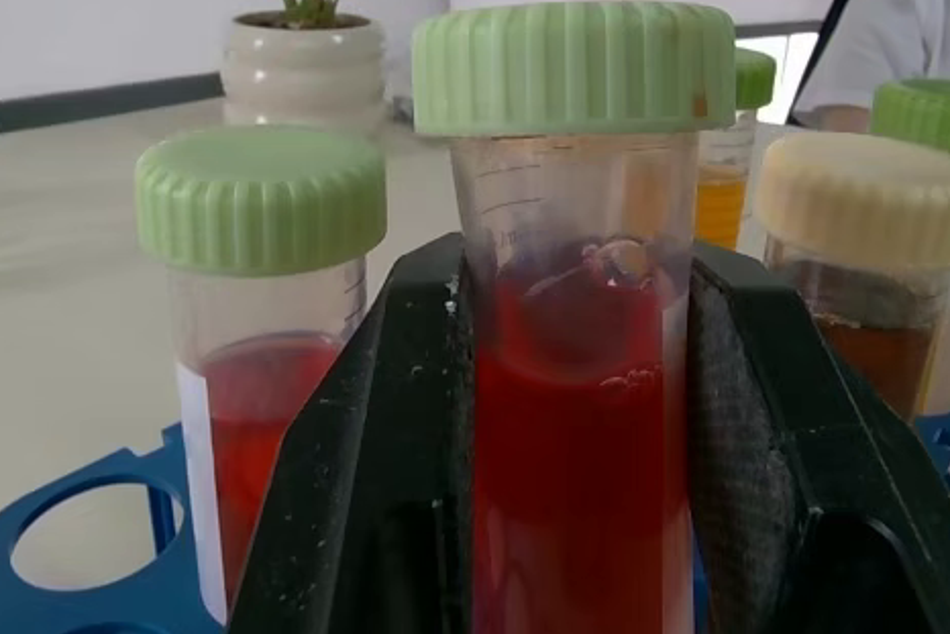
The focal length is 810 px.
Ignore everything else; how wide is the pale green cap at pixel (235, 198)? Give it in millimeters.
33mm

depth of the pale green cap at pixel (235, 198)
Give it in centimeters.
10.4cm

